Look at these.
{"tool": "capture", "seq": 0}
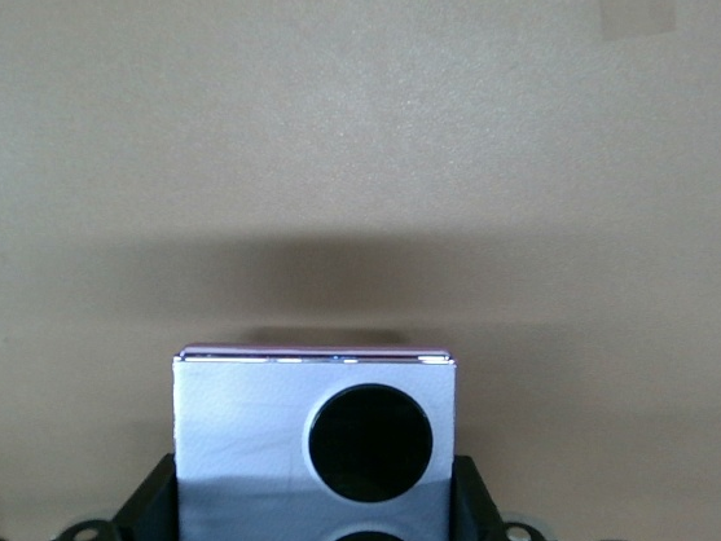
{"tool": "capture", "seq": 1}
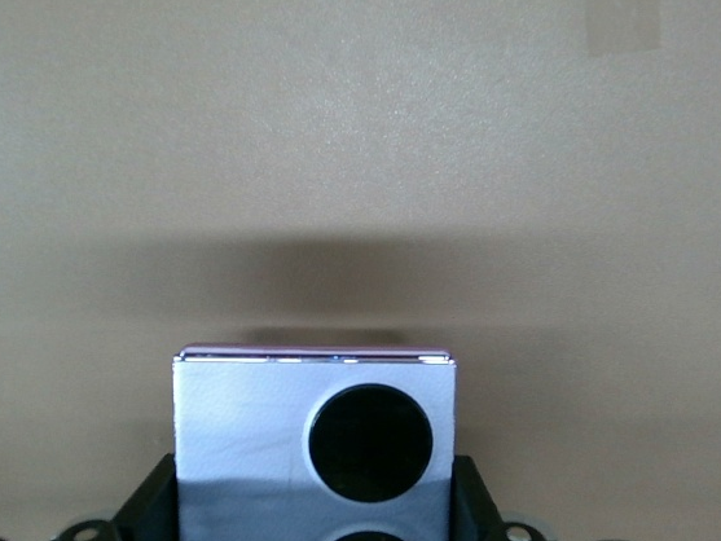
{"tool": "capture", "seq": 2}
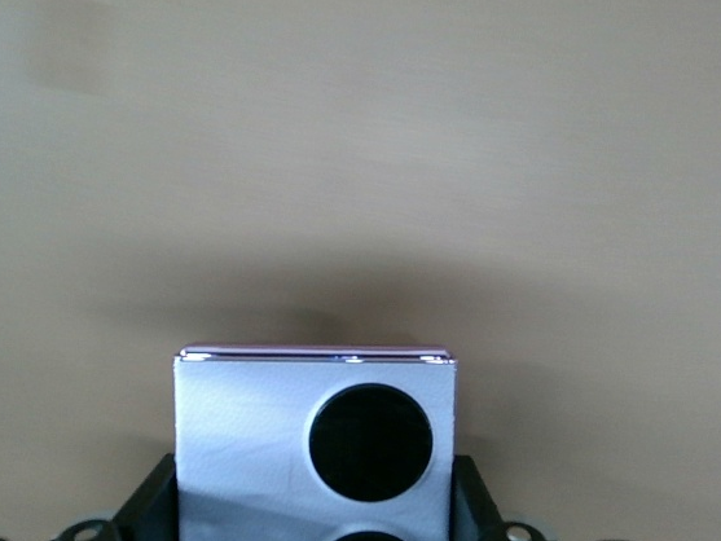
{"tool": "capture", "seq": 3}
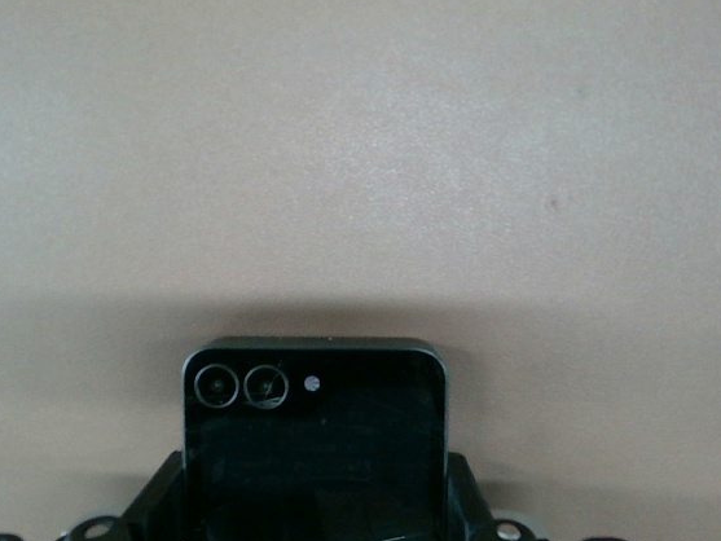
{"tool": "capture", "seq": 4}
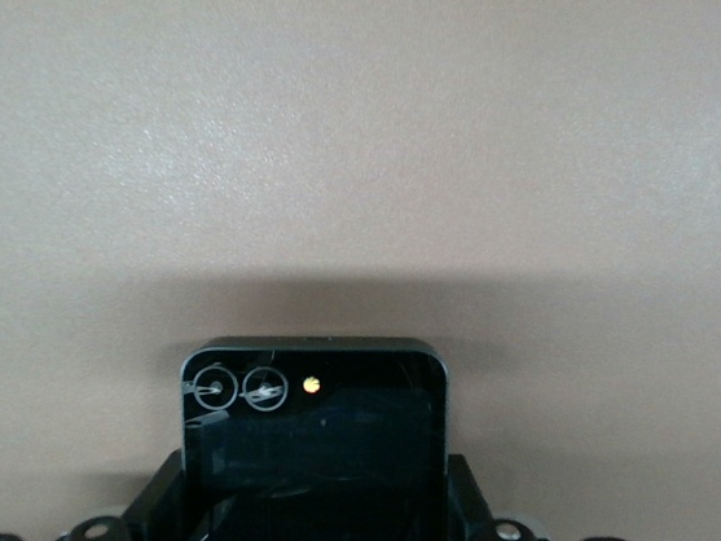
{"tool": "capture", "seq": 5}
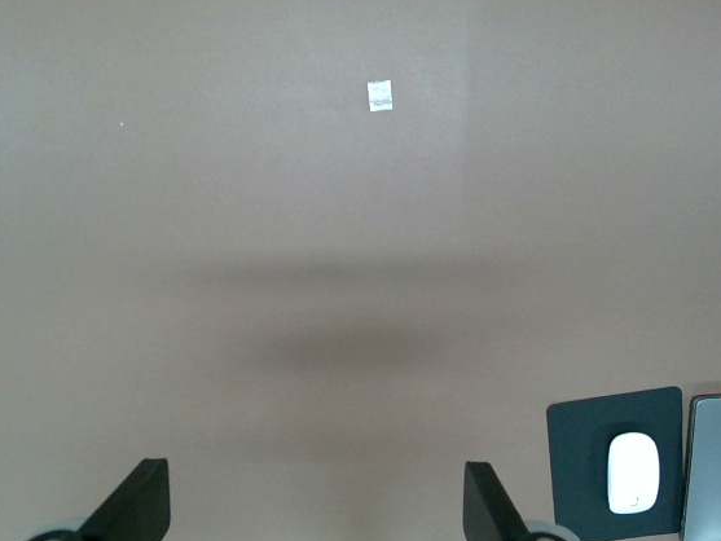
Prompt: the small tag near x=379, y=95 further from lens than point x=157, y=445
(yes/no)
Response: No

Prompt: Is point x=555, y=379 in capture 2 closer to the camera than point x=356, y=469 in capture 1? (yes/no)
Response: No

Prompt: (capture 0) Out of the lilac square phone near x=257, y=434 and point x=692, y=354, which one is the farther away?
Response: point x=692, y=354

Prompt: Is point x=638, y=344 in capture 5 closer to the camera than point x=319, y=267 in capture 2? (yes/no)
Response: No

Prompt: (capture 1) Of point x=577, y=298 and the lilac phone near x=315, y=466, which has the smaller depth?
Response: lilac phone near x=315, y=466

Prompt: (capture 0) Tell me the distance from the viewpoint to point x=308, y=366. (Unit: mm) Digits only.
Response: 125

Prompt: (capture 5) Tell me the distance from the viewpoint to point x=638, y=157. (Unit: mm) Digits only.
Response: 546

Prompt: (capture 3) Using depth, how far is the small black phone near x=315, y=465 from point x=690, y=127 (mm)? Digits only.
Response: 137

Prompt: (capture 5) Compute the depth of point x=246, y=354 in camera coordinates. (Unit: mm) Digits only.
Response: 593

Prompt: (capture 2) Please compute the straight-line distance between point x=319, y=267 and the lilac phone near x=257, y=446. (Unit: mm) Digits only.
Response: 67

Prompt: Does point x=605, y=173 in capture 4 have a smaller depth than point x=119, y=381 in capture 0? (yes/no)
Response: Yes

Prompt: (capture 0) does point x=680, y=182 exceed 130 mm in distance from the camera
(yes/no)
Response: Yes

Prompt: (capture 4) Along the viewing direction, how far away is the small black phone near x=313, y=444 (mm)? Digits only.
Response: 131

